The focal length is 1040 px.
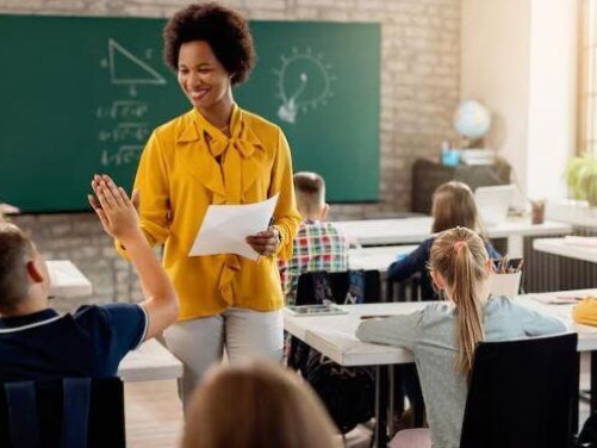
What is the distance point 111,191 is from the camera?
2.06 meters

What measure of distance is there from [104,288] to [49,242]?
475mm

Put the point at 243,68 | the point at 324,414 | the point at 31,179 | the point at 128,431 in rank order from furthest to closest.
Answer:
the point at 31,179 > the point at 128,431 > the point at 243,68 > the point at 324,414

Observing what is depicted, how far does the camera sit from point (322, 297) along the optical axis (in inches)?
151

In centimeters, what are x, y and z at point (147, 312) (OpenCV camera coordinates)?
(-31, 18, 213)

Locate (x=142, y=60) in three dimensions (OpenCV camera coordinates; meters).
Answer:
(-0.98, -1.03, 6.49)

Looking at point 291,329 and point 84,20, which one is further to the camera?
point 84,20

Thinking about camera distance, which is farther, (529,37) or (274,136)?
(529,37)

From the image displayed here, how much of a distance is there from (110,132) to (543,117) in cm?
287

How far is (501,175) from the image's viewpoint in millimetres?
7125

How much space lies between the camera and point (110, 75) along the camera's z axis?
641cm

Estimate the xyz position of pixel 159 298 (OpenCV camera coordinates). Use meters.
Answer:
(-0.29, 0.16, 2.18)

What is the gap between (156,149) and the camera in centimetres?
274

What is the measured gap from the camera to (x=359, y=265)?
16.2ft

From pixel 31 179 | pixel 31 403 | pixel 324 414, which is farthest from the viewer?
pixel 31 179

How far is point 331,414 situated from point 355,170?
372cm

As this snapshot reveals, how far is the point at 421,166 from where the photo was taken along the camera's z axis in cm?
738

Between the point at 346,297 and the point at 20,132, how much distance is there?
3106 millimetres

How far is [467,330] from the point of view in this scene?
277 centimetres

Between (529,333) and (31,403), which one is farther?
(529,333)

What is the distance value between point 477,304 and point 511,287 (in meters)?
0.73

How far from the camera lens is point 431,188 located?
7.24 metres

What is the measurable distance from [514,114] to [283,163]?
14.8 feet
